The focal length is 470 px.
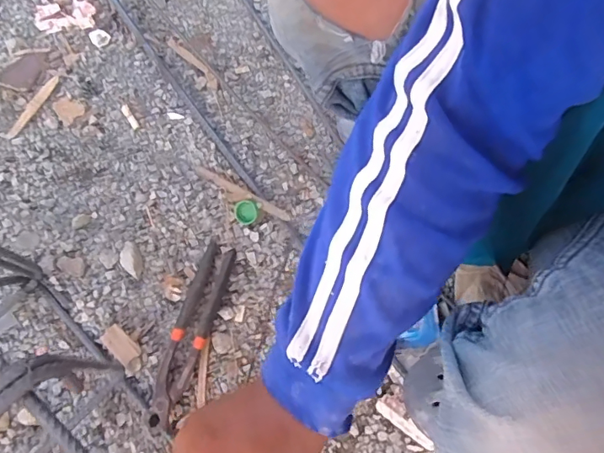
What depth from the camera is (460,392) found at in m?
0.247

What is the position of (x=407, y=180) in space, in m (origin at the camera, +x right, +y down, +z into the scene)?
(0.057, -0.026, 0.274)

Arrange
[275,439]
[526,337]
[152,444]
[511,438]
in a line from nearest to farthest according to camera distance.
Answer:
[511,438]
[526,337]
[275,439]
[152,444]

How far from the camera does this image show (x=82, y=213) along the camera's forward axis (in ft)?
1.932

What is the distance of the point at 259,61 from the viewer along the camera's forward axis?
26.64 inches

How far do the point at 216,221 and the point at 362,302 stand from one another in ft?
1.189

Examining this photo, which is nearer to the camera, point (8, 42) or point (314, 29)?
point (314, 29)

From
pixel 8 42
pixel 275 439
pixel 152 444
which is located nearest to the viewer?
pixel 275 439

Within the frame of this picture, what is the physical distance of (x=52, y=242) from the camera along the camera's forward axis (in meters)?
0.574

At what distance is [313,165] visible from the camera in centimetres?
64.0

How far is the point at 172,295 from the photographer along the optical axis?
0.584 meters

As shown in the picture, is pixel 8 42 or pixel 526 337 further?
pixel 8 42

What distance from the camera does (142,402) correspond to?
0.548 m

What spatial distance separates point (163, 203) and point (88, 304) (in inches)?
6.16

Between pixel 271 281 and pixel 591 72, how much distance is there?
0.426 meters

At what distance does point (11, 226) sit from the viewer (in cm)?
57.3

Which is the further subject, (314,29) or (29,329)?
(29,329)

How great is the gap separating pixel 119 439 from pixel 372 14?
0.518 meters

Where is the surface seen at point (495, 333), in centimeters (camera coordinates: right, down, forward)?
(10.1, 5.6, 26.7)

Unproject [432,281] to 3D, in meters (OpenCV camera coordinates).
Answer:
(0.076, 0.032, 0.294)

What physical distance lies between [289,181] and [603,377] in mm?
455

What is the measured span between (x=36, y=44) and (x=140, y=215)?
11.91 inches

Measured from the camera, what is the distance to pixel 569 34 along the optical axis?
21.9cm
